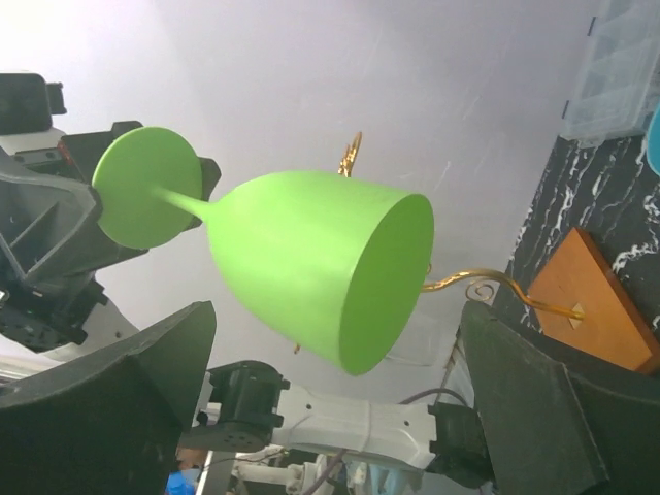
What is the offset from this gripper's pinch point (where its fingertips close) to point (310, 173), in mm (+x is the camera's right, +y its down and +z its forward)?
(-5, -53, 60)

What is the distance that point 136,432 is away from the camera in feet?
0.31

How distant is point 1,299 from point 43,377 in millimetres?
377

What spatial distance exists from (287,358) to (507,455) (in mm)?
792

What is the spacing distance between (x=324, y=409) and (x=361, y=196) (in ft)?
1.33

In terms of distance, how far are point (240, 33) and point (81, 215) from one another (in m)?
0.57

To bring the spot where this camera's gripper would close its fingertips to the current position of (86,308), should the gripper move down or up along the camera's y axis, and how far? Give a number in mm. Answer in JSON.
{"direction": "down", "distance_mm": 38}

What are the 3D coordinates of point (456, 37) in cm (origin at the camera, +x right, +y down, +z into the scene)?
(20.7, -34.4, 72.6)

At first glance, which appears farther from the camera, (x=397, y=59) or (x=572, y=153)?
(x=397, y=59)

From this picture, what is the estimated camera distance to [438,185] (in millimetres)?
794

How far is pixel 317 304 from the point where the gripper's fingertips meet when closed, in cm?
1.9

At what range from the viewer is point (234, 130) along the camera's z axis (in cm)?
75.7

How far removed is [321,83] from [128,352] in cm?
70.7

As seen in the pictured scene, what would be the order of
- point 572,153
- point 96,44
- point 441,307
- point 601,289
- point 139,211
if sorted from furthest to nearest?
point 441,307
point 96,44
point 572,153
point 601,289
point 139,211

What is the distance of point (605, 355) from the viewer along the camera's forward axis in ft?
1.51

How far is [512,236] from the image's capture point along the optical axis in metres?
0.77

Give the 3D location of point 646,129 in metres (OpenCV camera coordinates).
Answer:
(0.367, -0.137, 0.505)

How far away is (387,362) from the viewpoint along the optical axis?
0.89 metres

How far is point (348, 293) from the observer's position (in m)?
0.16

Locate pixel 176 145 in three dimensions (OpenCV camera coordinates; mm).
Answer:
(-92, -61, 272)

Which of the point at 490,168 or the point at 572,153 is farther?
the point at 490,168

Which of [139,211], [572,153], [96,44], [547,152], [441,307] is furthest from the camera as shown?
[441,307]

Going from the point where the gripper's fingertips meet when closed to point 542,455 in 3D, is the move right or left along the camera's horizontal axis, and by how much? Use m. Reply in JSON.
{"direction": "right", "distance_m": 0.046}

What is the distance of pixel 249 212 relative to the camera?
19.8 centimetres

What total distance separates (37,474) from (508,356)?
3.68 inches

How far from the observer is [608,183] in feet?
1.83
